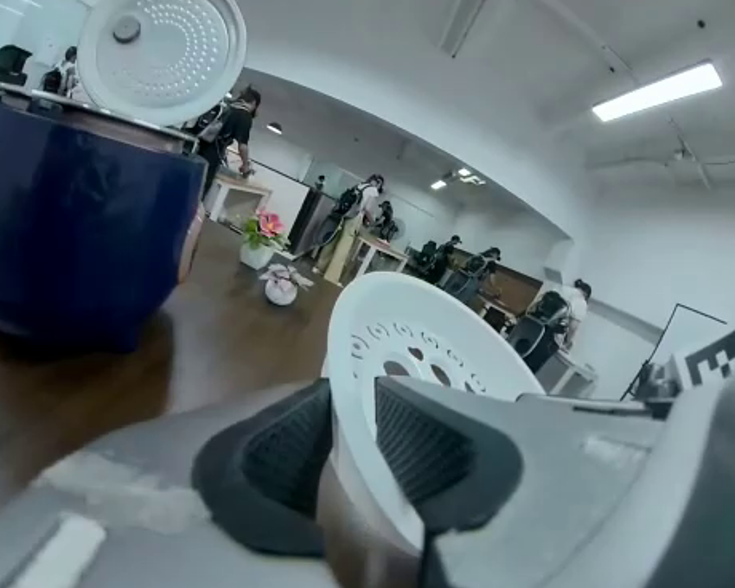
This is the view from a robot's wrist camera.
### How far does the tray @ x=433, y=328 lie from the point of view of this shot (metres)? No need to be exact.
0.2 m.

### Compare pixel x=432, y=221 with pixel x=337, y=91: which one is closer to the camera?
Pixel x=337, y=91.

### How much further from the camera does pixel x=521, y=187 appear to be than pixel x=502, y=365 (metres)? No need to be exact.
2.4 m.

### What is the distance between pixel x=373, y=189 and the tray @ x=433, y=328, measured point to point (metres)? No need to be exact.
2.8 m.

### I want to know how far pixel x=373, y=189 is from the camera. In metres, please. No need to be exact.
2.7 m.

### If I'm looking through this camera, how far away is pixel x=269, y=283 (metres)? No need to be exact.
0.4 m.

### How far apart are pixel x=521, y=187 and pixel x=502, y=365 in real space, point to point (metres)? No need to be exact.
3.3 m.

### From this vantage point, how far off is pixel x=178, y=90 (metres)? No need to be exact.
0.2 m.

